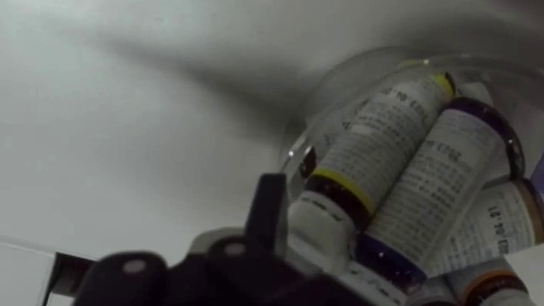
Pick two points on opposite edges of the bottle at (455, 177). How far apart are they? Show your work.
Physical span ≈ 6.4 cm
Opposite edges: (388, 279), (499, 113)
Span in pixels = √((499 − 388)² + (279 − 113)²) = 200 px
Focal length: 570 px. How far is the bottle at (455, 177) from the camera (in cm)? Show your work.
Distance from the camera = focal length × physical span ÷ span in pixels = 570 × 6.4 ÷ 200 = 18.2 cm
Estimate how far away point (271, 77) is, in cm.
22.4
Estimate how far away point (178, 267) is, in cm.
11.7
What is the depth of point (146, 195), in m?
0.231
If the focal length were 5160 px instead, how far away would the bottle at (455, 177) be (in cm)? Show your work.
Distance from the camera = focal length × physical span ÷ span in pixels = 5160 × 6.4 ÷ 200 = 165.1 cm
